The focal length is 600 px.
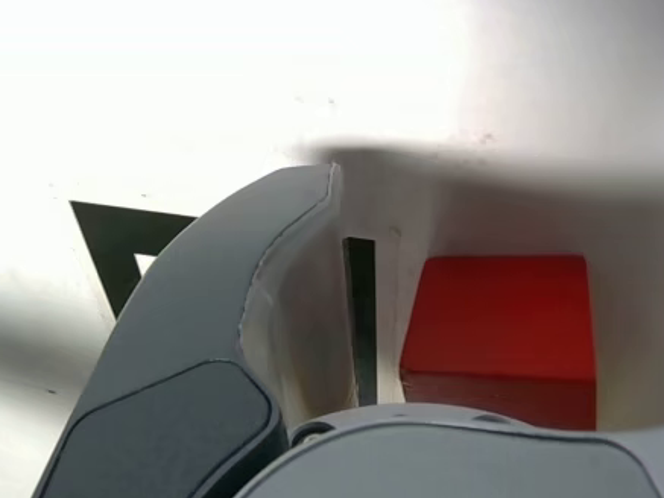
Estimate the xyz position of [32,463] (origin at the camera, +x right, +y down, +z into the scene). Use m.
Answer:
(-0.163, 0.117, 0.327)

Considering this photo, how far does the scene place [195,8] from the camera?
133mm

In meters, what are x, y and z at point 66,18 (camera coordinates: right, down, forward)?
(-0.066, -0.057, 0.144)

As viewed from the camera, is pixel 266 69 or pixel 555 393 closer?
pixel 555 393

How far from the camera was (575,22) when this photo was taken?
0.369 ft

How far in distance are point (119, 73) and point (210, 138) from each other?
1.10 inches

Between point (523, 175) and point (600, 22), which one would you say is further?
point (523, 175)

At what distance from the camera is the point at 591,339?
0.396ft

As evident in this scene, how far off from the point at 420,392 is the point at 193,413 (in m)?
0.07

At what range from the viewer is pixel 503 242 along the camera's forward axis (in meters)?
0.15

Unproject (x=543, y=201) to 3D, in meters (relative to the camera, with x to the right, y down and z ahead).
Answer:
(0.050, -0.011, 0.139)

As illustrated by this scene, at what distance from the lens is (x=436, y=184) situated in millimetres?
144

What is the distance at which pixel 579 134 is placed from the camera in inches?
4.97

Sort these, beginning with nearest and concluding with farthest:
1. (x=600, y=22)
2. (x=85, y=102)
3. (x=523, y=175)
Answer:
(x=600, y=22) < (x=523, y=175) < (x=85, y=102)

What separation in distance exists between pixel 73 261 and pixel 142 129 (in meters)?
0.07

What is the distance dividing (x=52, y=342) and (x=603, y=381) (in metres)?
0.20

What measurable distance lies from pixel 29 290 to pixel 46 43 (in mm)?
107

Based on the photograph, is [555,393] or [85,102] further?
[85,102]

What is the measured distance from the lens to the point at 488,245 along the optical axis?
0.497ft

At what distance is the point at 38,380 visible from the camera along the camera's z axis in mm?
265

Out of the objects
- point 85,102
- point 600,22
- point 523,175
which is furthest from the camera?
point 85,102

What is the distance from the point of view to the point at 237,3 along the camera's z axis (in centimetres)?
12.9
